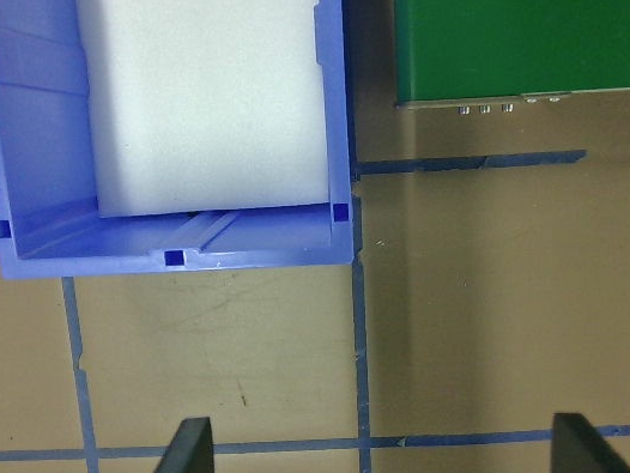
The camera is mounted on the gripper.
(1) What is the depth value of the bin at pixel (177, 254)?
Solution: 319 millimeters
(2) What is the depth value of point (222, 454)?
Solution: 498 millimeters
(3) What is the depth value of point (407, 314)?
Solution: 462 millimeters
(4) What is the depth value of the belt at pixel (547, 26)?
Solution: 346 millimeters
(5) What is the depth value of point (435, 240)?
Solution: 448 millimeters
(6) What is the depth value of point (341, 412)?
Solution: 483 millimeters
